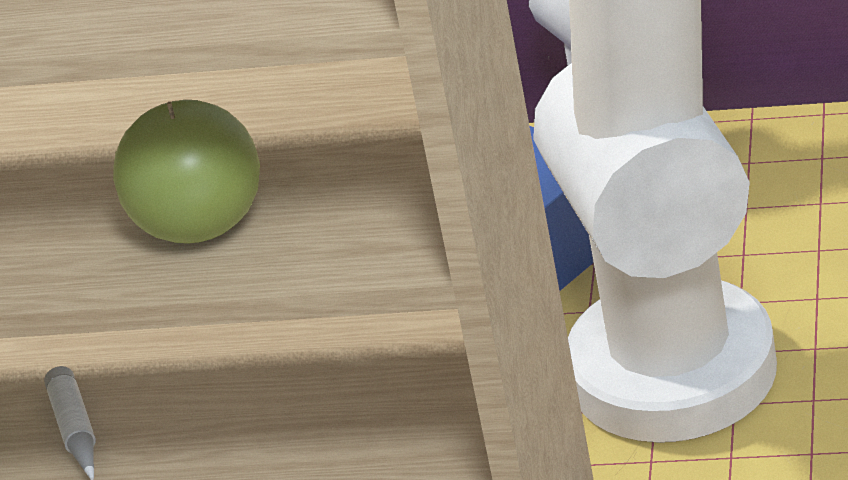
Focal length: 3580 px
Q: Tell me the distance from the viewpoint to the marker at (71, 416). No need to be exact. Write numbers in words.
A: two hundred thirteen centimetres
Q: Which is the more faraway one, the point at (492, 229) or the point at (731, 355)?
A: the point at (731, 355)
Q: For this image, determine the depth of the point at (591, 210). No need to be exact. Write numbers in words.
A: two hundred twenty-one centimetres
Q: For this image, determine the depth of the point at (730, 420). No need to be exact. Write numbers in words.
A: two hundred thirty-three centimetres
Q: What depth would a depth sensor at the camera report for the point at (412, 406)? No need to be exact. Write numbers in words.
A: two hundred eleven centimetres
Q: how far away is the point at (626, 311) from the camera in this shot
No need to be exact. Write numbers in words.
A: two hundred thirty centimetres
